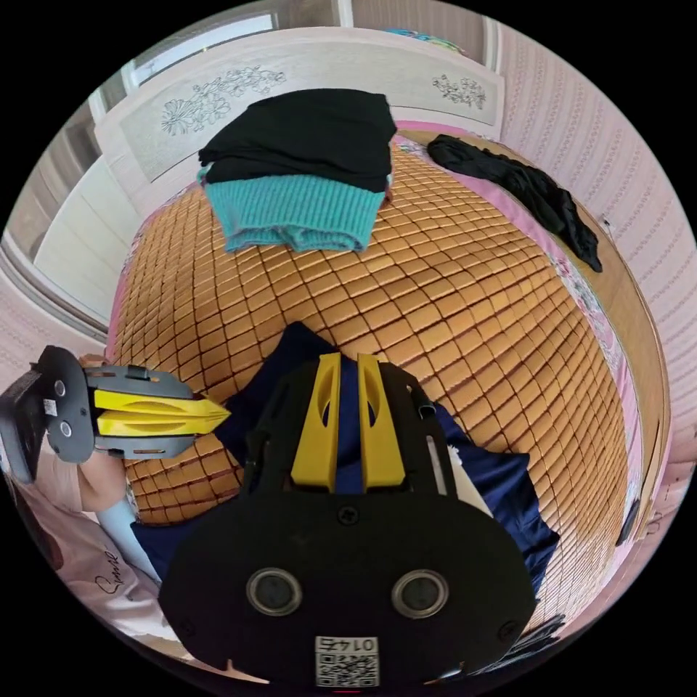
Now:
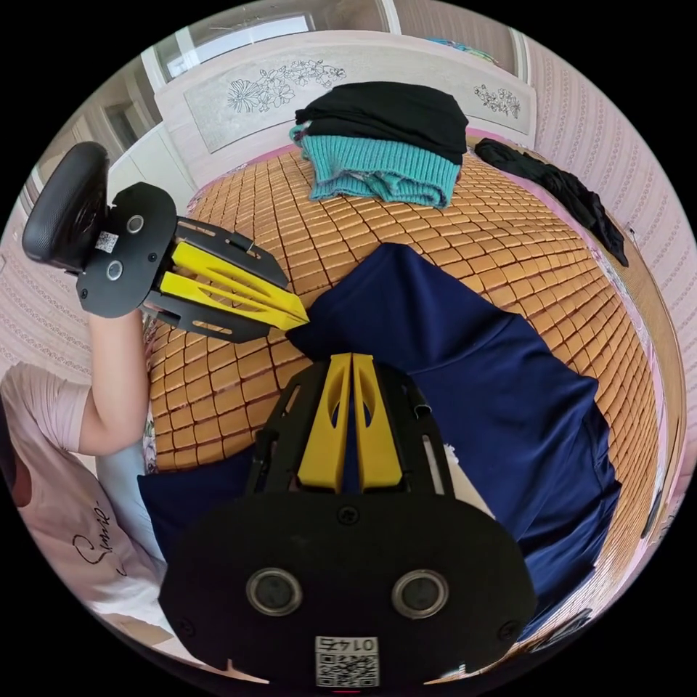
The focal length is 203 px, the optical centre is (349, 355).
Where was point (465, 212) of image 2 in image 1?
[391, 250]
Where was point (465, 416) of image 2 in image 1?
hidden
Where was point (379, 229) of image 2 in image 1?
[284, 294]
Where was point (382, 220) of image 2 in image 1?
[289, 281]
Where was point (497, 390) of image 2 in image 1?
hidden
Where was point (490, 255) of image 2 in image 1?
[406, 317]
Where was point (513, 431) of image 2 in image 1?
hidden
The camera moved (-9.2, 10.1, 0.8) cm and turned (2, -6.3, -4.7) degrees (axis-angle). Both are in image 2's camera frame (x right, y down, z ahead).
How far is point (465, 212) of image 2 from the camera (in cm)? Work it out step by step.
Match in image 1: (391, 250)
Lens distortion: too large to triangulate
Estimated depth ~ 25.4 cm
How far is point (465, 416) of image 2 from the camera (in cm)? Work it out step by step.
Match in image 1: hidden, so can't triangulate
Estimated depth ~ 15.2 cm
